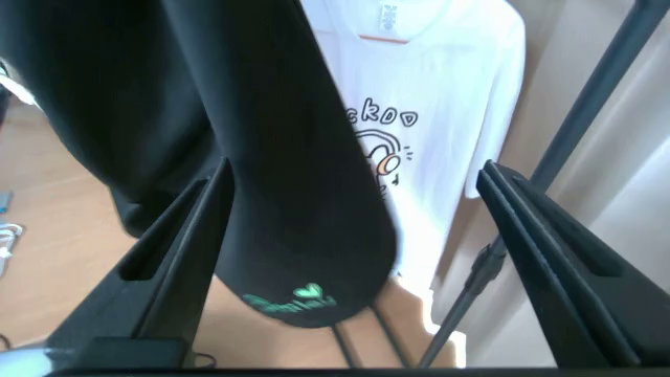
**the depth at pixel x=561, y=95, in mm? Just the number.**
544

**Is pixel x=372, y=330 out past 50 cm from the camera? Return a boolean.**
true

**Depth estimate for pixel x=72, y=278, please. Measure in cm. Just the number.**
121.6

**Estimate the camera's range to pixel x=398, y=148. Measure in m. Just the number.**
0.703

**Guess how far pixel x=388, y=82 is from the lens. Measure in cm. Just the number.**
59.7

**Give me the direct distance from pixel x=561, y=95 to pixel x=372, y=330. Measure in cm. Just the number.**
94.2

